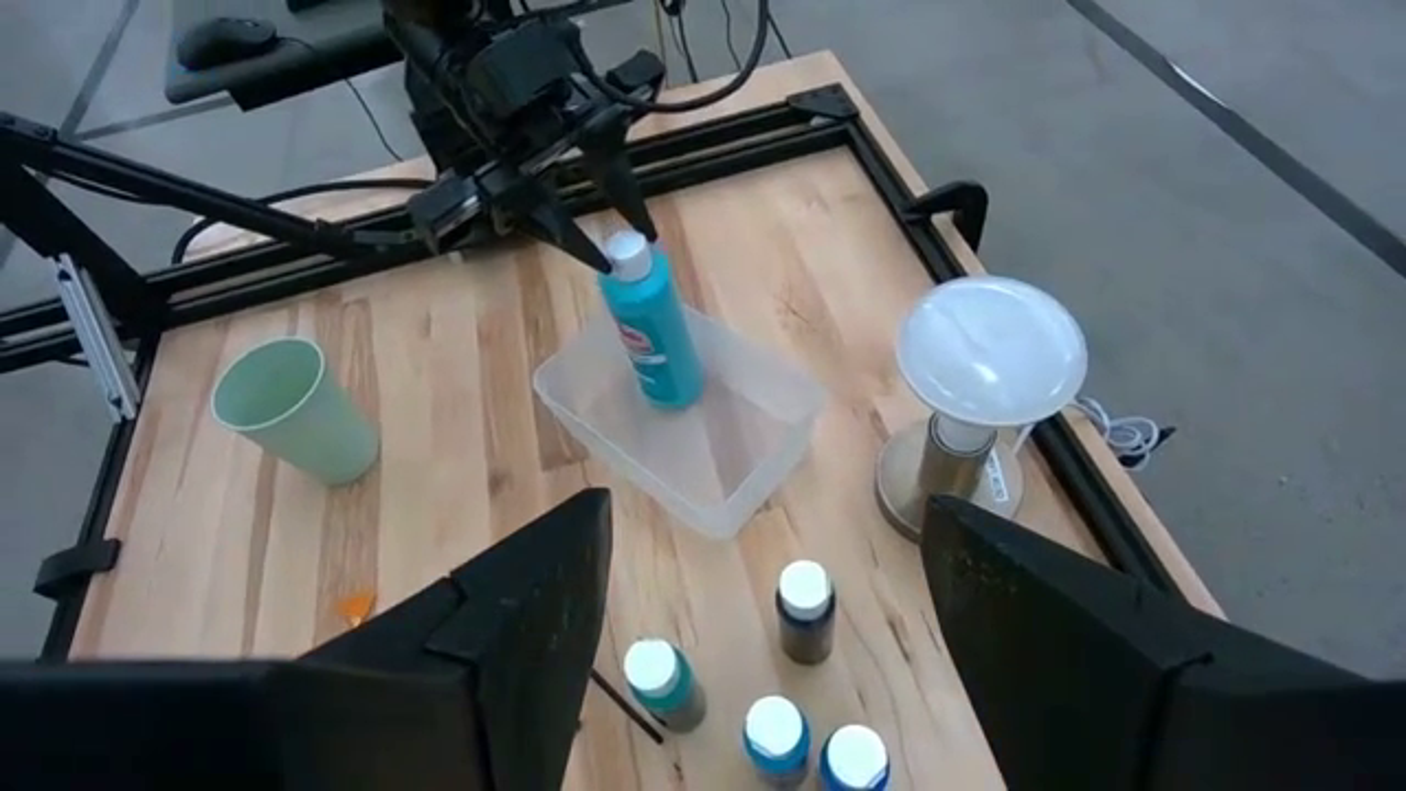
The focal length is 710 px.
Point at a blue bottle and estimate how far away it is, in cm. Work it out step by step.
Position in the image: (638, 286)
Endpoints: (621, 330), (681, 311)
Size in the image = √((681 - 621)² + (330 - 311)²) = 63 px
True size ≈ 4.4 cm
Depth = focal length · true size / size in the image = 710 · 4.4 / 63 = 49.6 cm
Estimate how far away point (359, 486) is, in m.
0.576
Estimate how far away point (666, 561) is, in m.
0.502
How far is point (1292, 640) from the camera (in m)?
1.192
